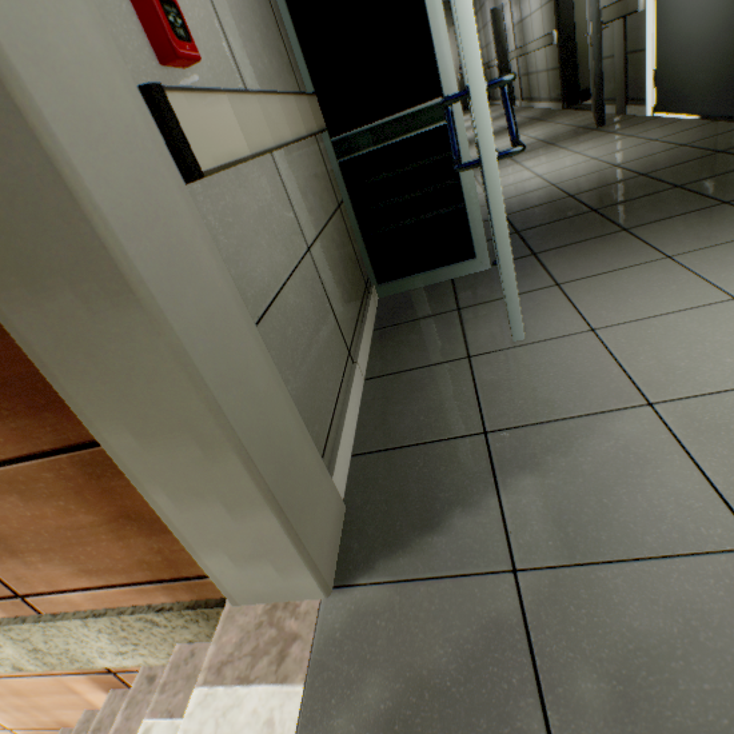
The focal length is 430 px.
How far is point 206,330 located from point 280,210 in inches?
31.4

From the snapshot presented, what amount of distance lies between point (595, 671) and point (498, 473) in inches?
21.2

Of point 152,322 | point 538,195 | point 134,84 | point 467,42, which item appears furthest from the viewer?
point 538,195

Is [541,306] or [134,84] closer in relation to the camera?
[134,84]

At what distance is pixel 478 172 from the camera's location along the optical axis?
5.24 meters

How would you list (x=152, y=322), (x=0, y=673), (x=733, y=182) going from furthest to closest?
(x=733, y=182)
(x=0, y=673)
(x=152, y=322)

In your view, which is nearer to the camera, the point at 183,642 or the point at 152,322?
the point at 152,322

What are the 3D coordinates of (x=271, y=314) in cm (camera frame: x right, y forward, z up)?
(-28, 123, 15)

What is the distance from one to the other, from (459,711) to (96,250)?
106cm

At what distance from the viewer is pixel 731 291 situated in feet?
5.51

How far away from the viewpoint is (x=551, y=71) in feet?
25.5

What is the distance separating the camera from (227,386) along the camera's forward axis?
2.86 ft

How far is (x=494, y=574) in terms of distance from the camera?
1.04 m

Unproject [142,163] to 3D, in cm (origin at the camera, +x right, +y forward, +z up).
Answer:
(-41, 76, 37)

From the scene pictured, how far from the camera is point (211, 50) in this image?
4.00 feet

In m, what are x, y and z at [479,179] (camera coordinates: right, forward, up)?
(1.29, 4.89, 2.15)

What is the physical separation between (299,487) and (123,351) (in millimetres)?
536

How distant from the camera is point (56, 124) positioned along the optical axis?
597 millimetres

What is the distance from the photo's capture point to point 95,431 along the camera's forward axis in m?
0.88

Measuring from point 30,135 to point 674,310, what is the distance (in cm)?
201

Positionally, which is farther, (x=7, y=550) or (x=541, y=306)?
(x=541, y=306)

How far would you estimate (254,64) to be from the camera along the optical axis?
1.54m

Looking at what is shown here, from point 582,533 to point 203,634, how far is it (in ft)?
3.70
